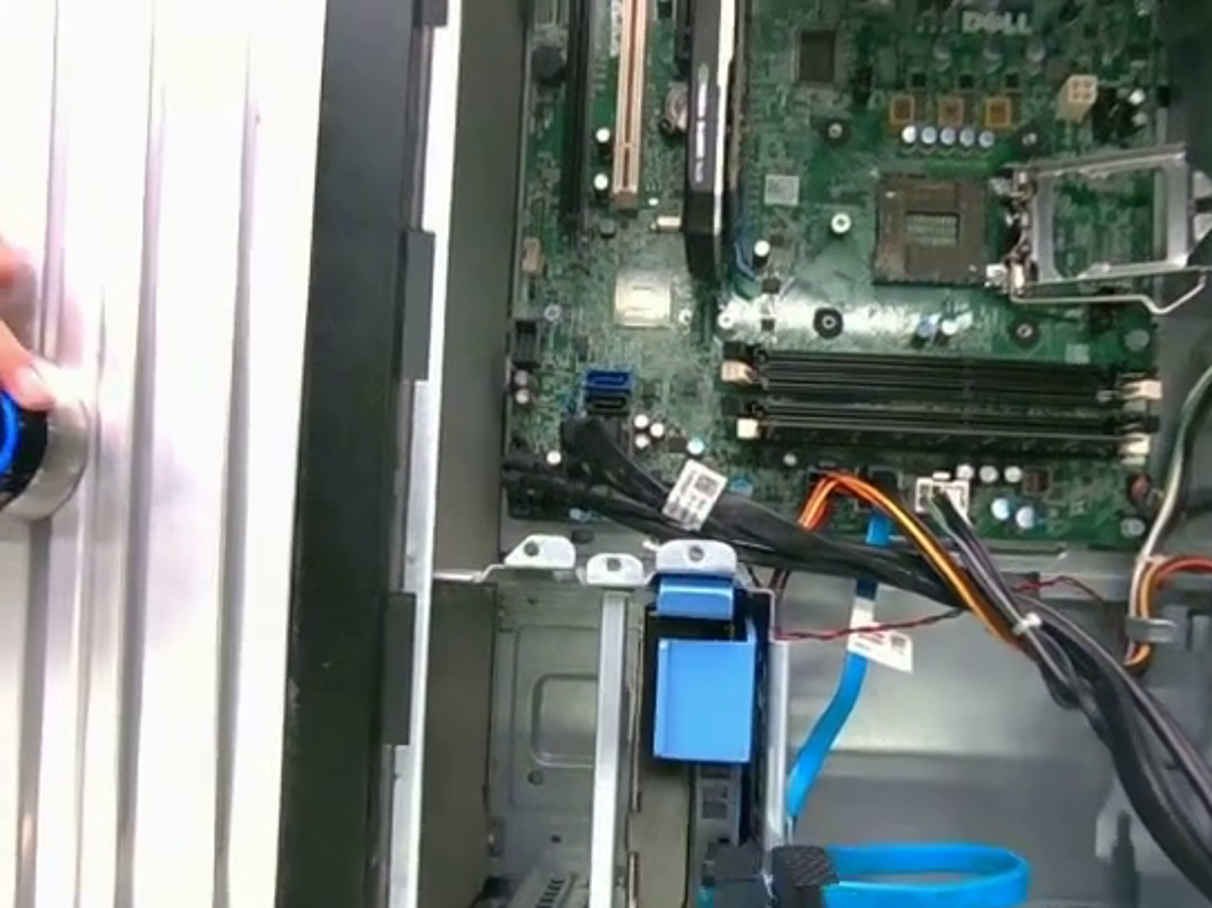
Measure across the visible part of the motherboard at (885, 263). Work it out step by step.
True size ≈ 22.1 cm
Endpoints: (518, 249), (1115, 273)
Size in the image = sqrt((1115 - 518)^2 + (273 - 249)^2) = 597 px
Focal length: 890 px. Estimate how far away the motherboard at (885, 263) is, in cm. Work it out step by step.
Distance from the camera = focal length * true size / size in the image = 890 * 22.1 / 597 = 32.9 cm
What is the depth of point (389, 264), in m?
0.180
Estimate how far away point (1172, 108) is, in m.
0.338
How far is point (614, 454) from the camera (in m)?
0.281
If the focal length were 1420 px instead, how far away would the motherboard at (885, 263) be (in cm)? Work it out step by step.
Distance from the camera = focal length * true size / size in the image = 1420 * 22.1 / 597 = 52.6 cm
